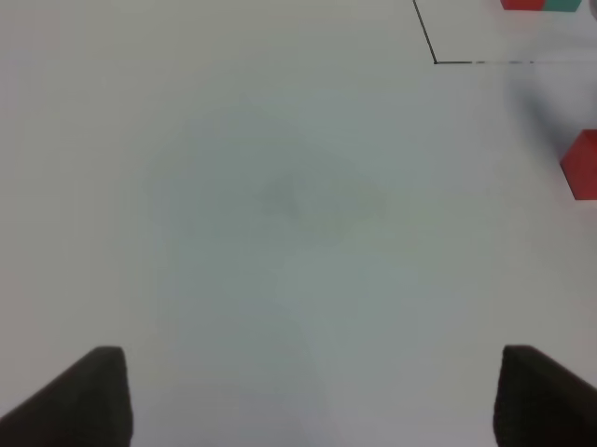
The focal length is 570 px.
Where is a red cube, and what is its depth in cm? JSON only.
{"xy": [579, 162], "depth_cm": 44.4}
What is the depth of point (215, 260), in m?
0.40
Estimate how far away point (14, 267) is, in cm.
38.3
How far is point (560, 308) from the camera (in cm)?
38.9
